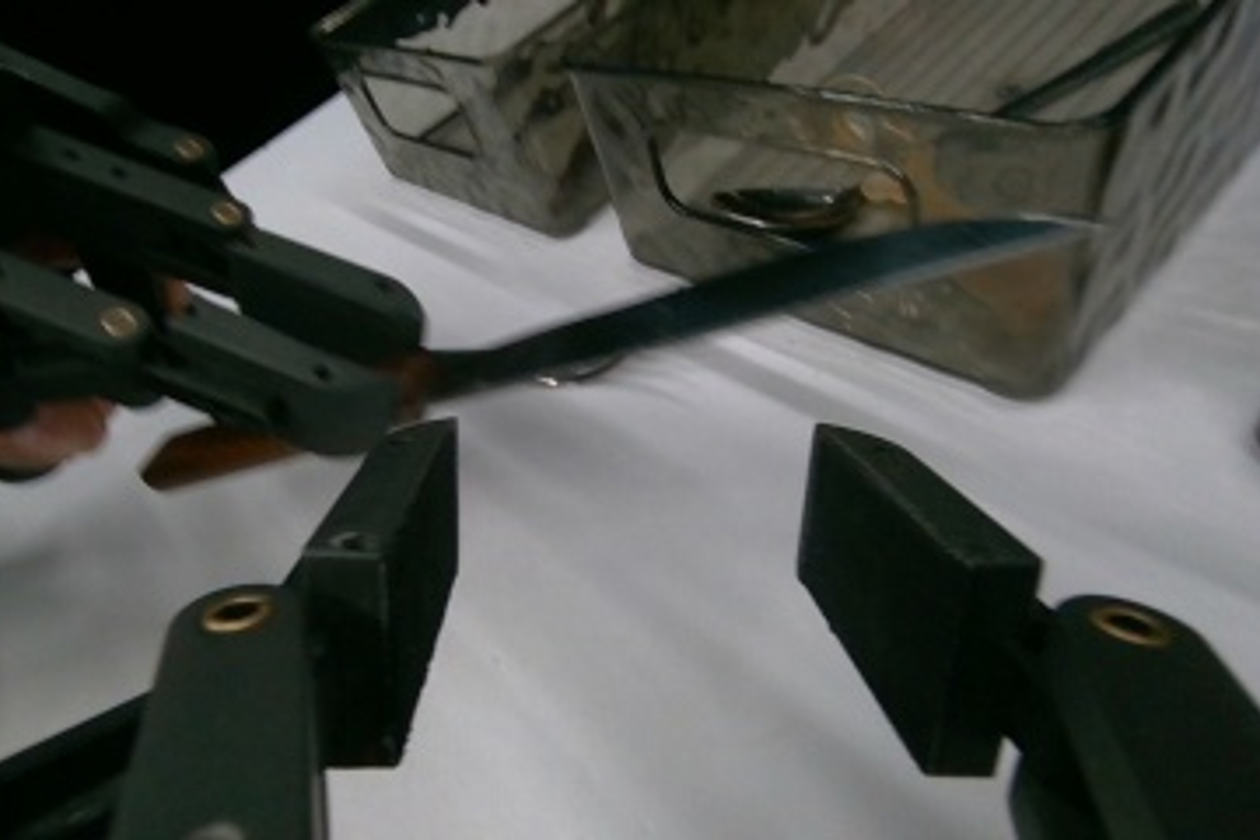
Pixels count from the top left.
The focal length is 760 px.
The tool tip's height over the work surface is 8 cm.
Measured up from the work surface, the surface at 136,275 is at 10 cm.
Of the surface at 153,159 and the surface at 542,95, the surface at 153,159 is higher.
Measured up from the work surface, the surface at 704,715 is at 0 cm.
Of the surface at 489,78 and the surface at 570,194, the surface at 570,194 is lower.
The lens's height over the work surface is 17 cm.
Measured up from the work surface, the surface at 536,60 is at 7 cm.
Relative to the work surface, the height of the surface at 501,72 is 7 cm.
